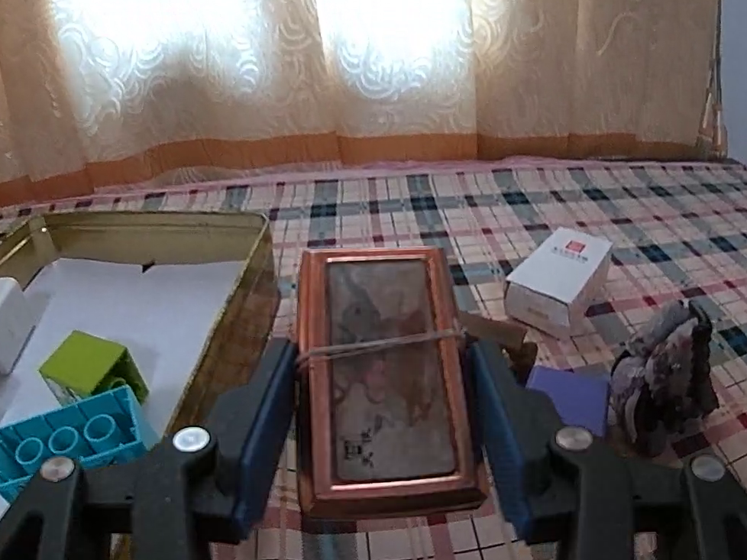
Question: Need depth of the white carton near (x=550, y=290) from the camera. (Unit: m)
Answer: Around 0.240 metres.

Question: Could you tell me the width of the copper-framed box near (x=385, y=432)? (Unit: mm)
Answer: Something like 39 millimetres.

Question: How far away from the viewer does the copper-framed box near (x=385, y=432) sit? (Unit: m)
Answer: Looks like 0.099 metres.

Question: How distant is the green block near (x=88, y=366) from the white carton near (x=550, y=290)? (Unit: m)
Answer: Straight line: 0.233 metres.

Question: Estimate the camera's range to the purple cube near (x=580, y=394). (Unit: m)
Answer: Its depth is about 0.180 metres.

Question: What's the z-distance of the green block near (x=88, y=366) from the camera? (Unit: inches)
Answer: The depth is 6.8 inches.

